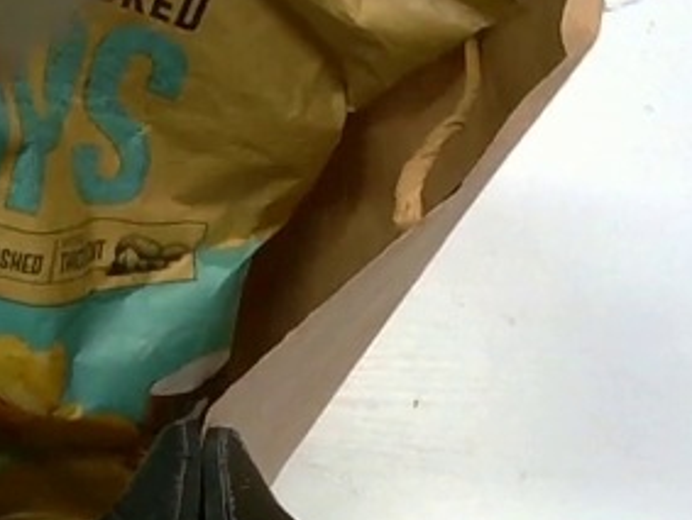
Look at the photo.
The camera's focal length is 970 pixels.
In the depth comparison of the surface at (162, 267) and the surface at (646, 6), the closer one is the surface at (162, 267).
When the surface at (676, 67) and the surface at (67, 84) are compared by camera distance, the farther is the surface at (676, 67).
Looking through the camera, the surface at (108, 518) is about 10.0 centimeters away.
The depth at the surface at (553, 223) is 49.1 centimeters.
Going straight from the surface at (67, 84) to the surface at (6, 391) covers 8.9 centimeters.
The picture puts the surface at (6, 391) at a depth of 26.4 centimeters.
